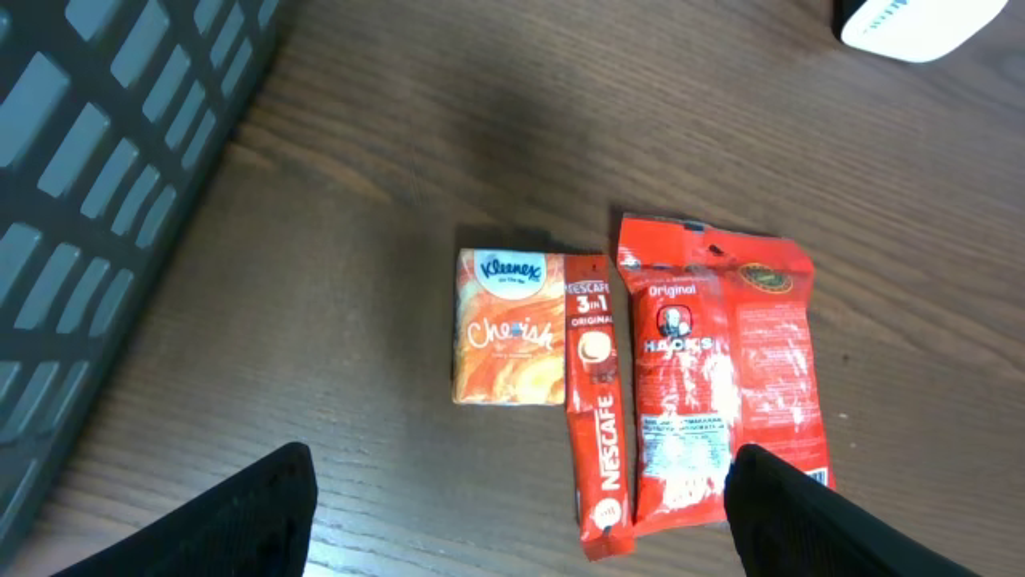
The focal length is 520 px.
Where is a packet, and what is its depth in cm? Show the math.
Position in the image: (716, 281)
Endpoints: (634, 375), (812, 364)
Size in pixels = sqrt((812 - 634)^2 + (375 - 364)^2) = 178 px
True size: about 9.1 cm
Distance from the camera = focal length * true size / size in pixels = 520 * 9.1 / 178 = 26.6 cm
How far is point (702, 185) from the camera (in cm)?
32.1
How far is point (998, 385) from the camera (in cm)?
34.4
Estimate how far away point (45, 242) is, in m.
0.143
